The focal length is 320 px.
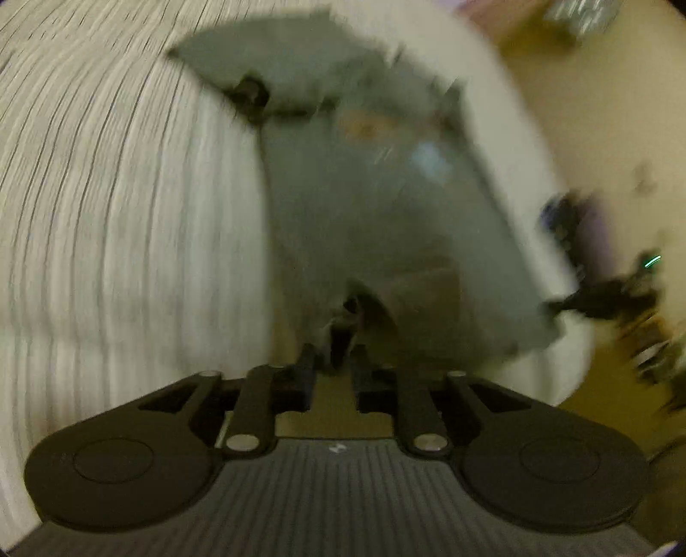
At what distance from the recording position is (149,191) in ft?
0.602

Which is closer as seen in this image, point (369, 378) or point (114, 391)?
point (369, 378)

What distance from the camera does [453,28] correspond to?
839mm

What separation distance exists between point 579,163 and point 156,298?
2003 mm

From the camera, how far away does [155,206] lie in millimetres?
185

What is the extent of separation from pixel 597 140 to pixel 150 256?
80.02 inches

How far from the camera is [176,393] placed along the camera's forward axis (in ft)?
0.266

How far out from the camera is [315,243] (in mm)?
242

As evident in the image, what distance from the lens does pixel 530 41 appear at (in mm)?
1352

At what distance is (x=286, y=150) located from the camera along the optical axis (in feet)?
0.836

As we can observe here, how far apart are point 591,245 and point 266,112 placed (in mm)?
806

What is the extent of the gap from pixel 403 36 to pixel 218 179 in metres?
0.579

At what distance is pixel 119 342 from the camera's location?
152 mm

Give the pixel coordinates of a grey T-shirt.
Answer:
(365, 193)

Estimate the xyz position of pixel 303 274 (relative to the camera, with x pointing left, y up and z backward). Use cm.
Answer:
(2.7, 0.4, -23.3)

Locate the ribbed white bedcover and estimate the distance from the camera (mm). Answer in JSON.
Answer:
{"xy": [107, 214], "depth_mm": 162}

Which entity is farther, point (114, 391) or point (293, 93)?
point (293, 93)

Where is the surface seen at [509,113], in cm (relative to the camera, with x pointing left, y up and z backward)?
(-52.7, 52.4, -81.0)
